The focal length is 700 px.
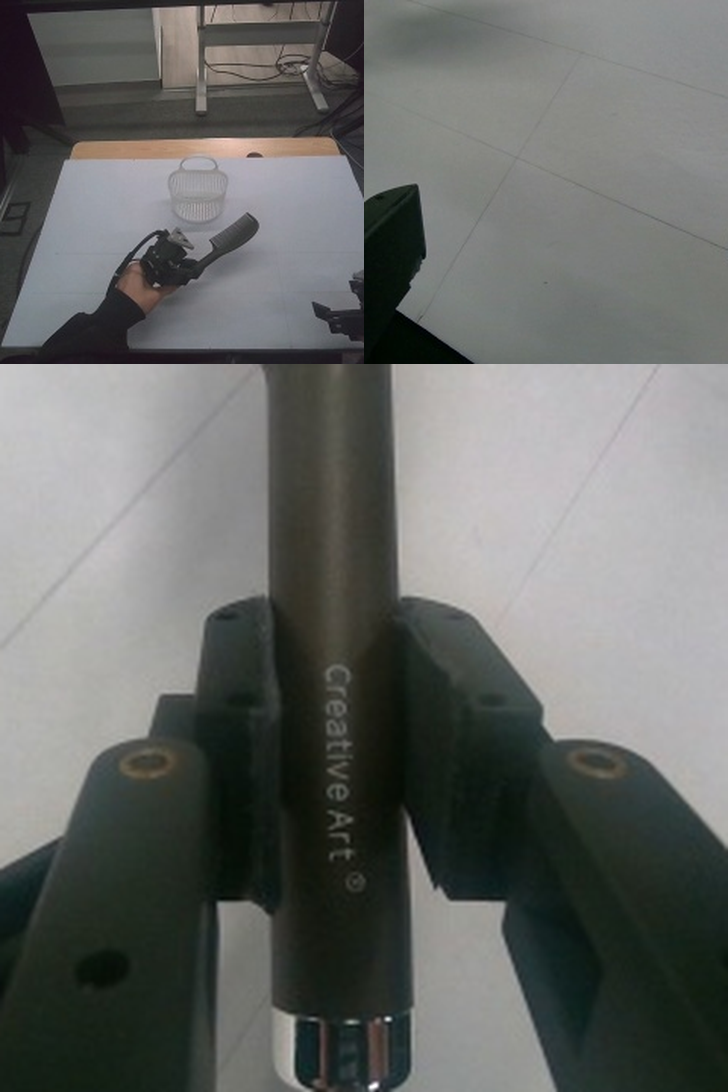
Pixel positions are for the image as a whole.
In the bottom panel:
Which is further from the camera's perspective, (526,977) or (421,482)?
(421,482)

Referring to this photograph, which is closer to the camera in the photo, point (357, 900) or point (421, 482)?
point (357, 900)

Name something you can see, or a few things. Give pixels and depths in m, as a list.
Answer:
- handle [338, 662]: 0.099 m

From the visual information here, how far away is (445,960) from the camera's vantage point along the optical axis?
6.19 inches

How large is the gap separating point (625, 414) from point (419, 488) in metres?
0.073

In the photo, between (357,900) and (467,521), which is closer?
(357,900)

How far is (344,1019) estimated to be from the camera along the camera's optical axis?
0.321 ft

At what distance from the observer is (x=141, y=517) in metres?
0.167

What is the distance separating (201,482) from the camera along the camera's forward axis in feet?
0.570

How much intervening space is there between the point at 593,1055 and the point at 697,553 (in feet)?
0.574

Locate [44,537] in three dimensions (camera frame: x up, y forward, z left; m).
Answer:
(0.046, 0.160, 0.076)

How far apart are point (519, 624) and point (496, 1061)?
10.4cm

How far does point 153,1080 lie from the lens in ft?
0.149

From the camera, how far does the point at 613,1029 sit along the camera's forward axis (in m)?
0.064

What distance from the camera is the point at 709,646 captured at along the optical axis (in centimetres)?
19.9

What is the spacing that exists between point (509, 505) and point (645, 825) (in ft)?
0.465

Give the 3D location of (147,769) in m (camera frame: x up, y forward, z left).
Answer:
(-0.005, 0.078, 0.025)

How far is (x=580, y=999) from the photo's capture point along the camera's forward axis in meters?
0.070
